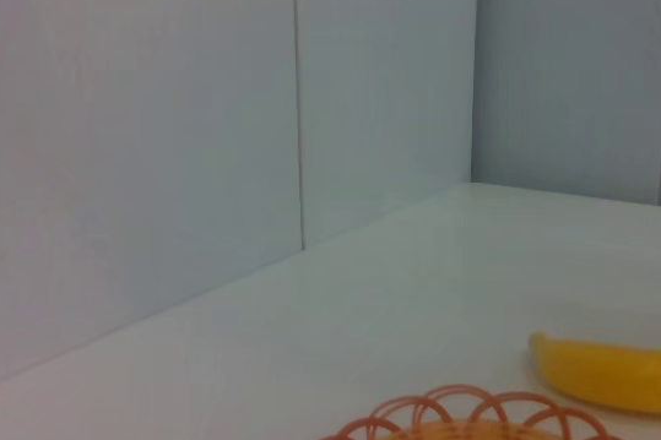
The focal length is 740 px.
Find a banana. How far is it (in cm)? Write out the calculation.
Pixel: (624, 376)
Edge pixels: (622, 410), (629, 347)
Apparent size = √((629 − 622)² + (410 − 347)²) = 63 px
True size ≈ 4.1 cm
Distance = focal length × true size ÷ apparent size = 740 × 4.1 ÷ 63 = 48.2 cm
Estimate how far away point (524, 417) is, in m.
0.48
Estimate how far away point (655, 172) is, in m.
0.96
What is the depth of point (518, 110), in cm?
105.6
